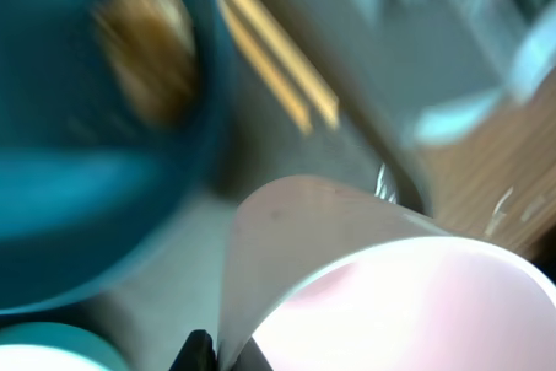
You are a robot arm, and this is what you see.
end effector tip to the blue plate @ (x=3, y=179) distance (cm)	15.8
